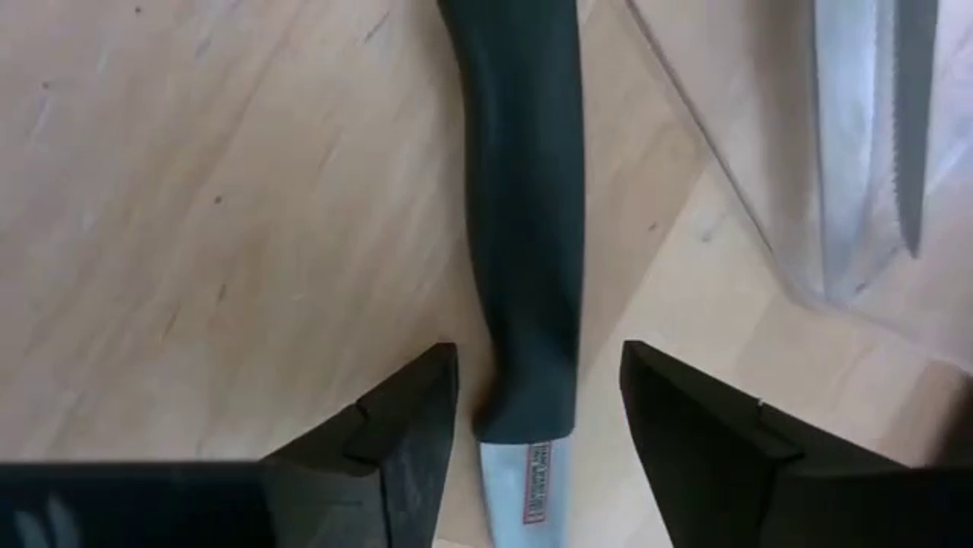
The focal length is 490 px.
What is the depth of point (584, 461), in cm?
13.6
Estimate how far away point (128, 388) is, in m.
0.087
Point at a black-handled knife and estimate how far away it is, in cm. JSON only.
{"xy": [525, 200], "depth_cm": 9.9}
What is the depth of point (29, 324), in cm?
7.9
